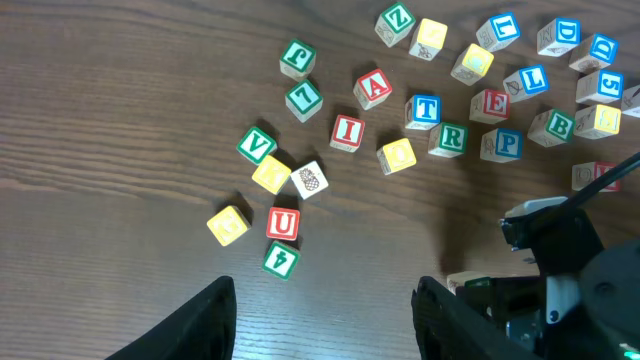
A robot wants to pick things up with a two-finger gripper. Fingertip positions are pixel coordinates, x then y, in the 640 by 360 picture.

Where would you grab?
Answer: [[407, 97], [450, 163]]

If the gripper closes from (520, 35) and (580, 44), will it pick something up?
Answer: No

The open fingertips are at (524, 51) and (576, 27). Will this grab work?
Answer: Yes

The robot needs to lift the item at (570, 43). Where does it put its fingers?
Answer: [[549, 16], [552, 67]]

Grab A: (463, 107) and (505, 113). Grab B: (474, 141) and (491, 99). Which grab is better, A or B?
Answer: A

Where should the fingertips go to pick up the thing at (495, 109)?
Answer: [[456, 103], [511, 117]]

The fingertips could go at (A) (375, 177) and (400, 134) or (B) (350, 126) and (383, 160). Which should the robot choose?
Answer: A

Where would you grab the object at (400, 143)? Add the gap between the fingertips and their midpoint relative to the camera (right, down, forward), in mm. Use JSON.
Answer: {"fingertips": [[384, 127], [400, 190]], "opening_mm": 73, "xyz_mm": [79, -25, 368]}

